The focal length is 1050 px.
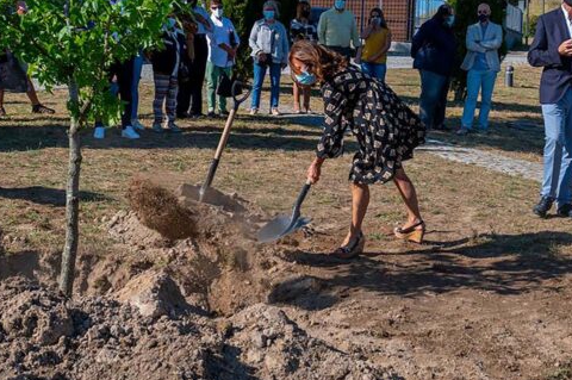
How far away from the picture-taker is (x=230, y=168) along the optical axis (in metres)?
10.3

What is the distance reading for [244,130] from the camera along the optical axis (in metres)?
13.1

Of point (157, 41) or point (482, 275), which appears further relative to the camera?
point (482, 275)

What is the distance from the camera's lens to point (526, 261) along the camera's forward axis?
22.8ft

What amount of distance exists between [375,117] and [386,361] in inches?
85.3

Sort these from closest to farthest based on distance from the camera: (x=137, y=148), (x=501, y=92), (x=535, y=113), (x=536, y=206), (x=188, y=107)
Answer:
(x=536, y=206) < (x=137, y=148) < (x=188, y=107) < (x=535, y=113) < (x=501, y=92)

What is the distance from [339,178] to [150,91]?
8.30 m

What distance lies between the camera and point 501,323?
561 cm

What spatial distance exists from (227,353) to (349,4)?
36.4 m

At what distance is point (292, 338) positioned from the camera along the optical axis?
4.87 metres

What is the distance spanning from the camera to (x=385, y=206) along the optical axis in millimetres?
8818

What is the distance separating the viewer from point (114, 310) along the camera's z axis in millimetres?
4744

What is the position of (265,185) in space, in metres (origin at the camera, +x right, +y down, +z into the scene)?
(-0.18, -0.04, 9.48)

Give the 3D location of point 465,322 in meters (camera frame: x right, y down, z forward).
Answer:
(0.97, 0.72, 5.64)

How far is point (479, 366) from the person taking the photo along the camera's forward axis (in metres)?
4.99

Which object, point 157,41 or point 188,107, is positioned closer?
point 157,41

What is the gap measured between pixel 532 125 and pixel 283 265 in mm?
10689

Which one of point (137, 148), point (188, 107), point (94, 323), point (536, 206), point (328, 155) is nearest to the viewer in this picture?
point (94, 323)

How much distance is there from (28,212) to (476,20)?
11880 mm

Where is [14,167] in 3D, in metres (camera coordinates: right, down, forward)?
(-2.36, -0.21, 9.55)

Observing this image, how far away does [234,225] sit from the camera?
7187mm

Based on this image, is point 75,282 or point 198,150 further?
point 198,150

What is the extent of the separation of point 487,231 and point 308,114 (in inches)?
307
